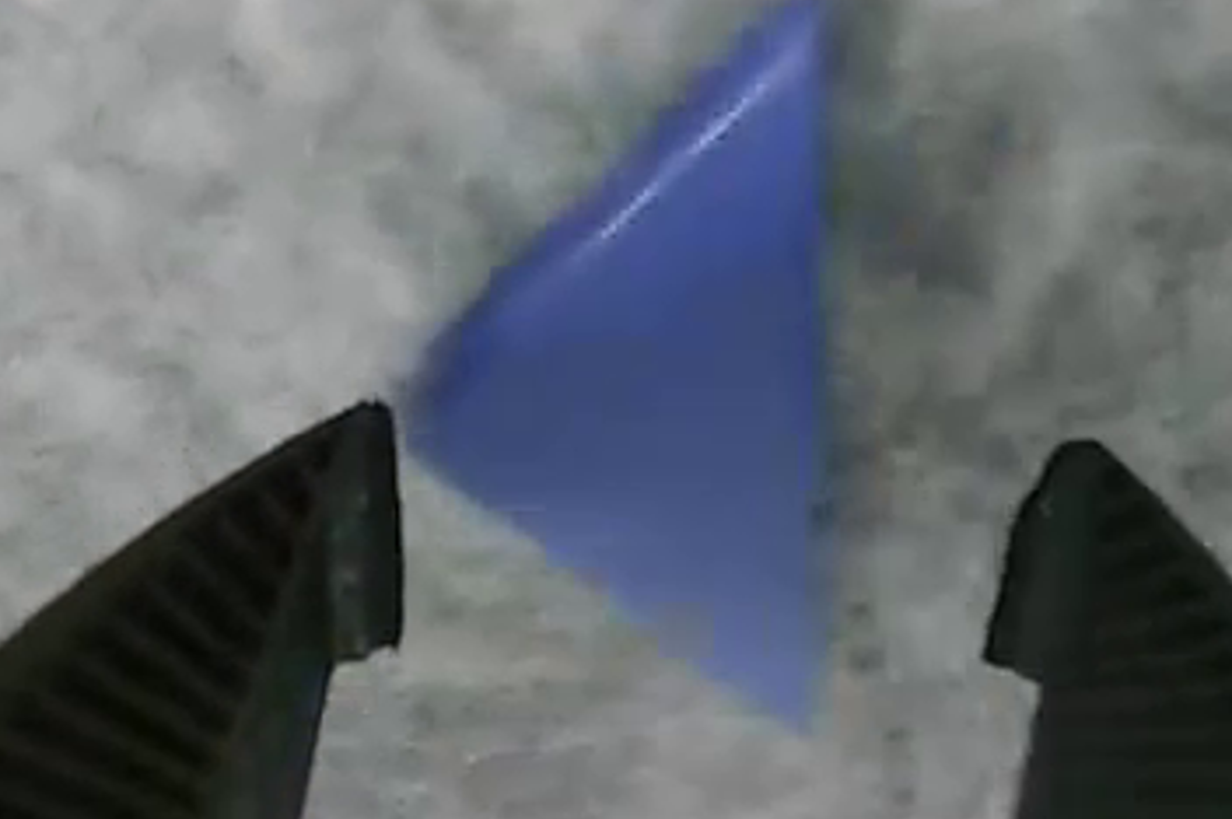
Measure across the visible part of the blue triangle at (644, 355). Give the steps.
Physical size ≈ 3.3 cm
Opposite edges: (425, 354), (824, 357)
Size in pixels = √((824 − 425)² + (357 − 354)²) = 399 px
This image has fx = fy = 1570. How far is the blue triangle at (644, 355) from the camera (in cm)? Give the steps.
Distance from the camera = focal length × physical size ÷ size in pixels = 1570 × 3.3 ÷ 399 = 13.0 cm
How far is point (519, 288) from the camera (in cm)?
12.3
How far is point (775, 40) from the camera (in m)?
0.110
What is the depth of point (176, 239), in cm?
12.9
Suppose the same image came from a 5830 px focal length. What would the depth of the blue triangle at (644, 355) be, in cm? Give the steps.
Distance from the camera = focal length × physical size ÷ size in pixels = 5830 × 3.3 ÷ 399 = 48.2 cm
